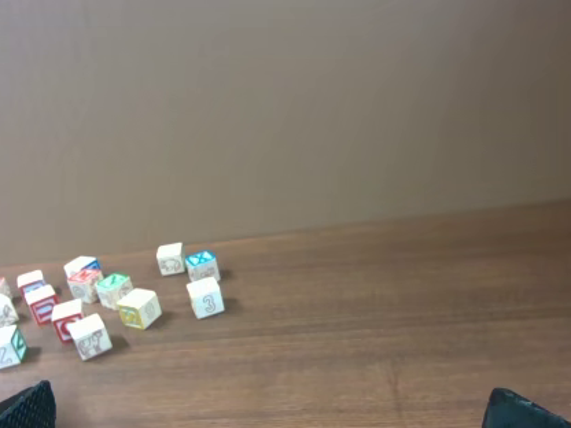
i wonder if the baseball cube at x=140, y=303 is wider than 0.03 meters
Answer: yep
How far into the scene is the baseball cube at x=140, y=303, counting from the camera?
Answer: approx. 0.462 meters
